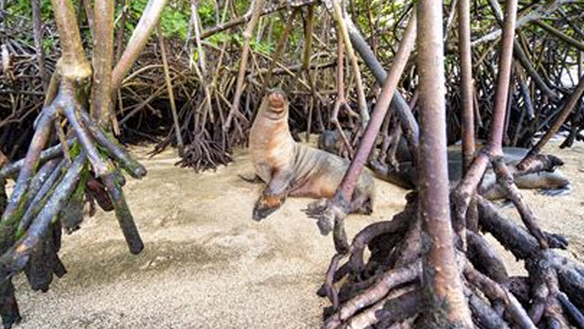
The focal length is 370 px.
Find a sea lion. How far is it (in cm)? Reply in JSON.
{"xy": [454, 170], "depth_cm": 253.6}
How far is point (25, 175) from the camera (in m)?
1.108
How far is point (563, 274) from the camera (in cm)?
108.5
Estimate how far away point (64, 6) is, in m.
1.084
